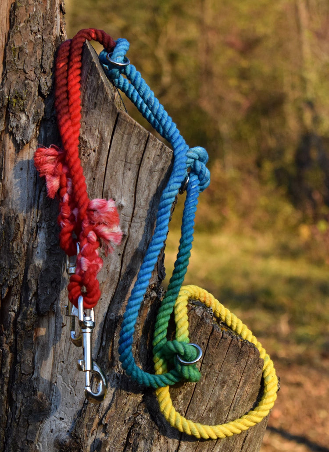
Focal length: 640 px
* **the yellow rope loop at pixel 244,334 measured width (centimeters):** 11.8
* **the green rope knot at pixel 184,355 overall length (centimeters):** 4.7
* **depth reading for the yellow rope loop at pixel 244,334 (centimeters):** 65.5
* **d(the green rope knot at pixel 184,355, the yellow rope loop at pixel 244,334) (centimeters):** 8.1
